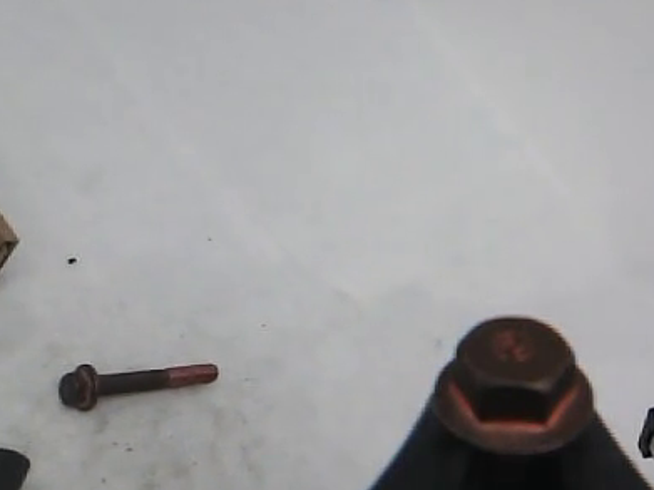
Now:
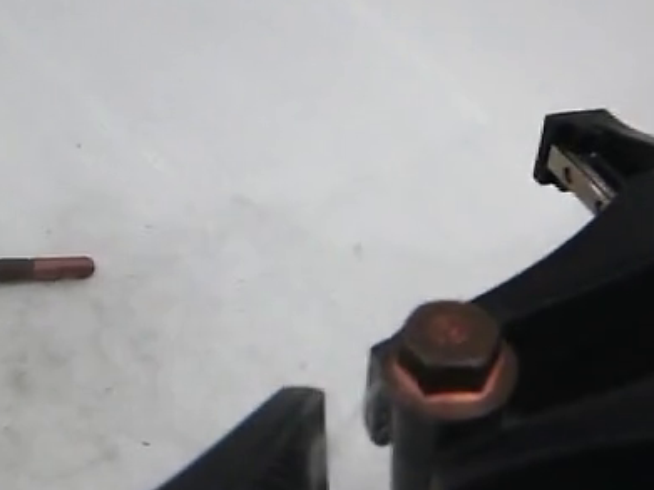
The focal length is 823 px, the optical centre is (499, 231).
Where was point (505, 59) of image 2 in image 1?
[595, 137]
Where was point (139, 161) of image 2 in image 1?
[258, 253]
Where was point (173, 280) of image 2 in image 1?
[279, 382]
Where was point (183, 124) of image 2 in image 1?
[297, 210]
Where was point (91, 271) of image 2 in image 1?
[214, 377]
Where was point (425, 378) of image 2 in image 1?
moved
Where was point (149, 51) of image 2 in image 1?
[272, 128]
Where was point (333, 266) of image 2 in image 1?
[417, 363]
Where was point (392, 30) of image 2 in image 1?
[490, 91]
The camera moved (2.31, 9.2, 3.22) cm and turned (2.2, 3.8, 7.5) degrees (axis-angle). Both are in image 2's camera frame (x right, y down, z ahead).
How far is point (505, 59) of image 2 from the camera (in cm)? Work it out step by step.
Same point in image 1: (595, 137)
Lens distortion: small
With the camera's turn undone = (595, 137) rotated by (-2.2, -3.8, -7.5) degrees = (529, 161)
Shift in y = 161 - 59 = 102 px
Pixels from centre = 161 - 231 = -70 px
Depth = (focal length × move down - pixels from centre × move ahead) / shift = (823 × 9.2 - (-70) × 3.22) / 102 = (7571.6 - (-225.4)) / 102 = 7797 / 102 = 76.4 cm
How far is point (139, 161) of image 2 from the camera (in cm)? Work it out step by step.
Same point in image 1: (258, 253)
Lens distortion: small
With the camera's turn undone = (258, 253) rotated by (-2.2, -3.8, -7.5) degrees = (204, 321)
Shift in y = 321 - 161 = 160 px
Pixels from centre = 321 - 231 = 90 px
Depth = (focal length × move down - pixels from centre × move ahead) / shift = (823 × 9.2 - 90 × 3.22) / 160 = (7571.6 - 289.8) / 160 = 7281.8 / 160 = 45.5 cm
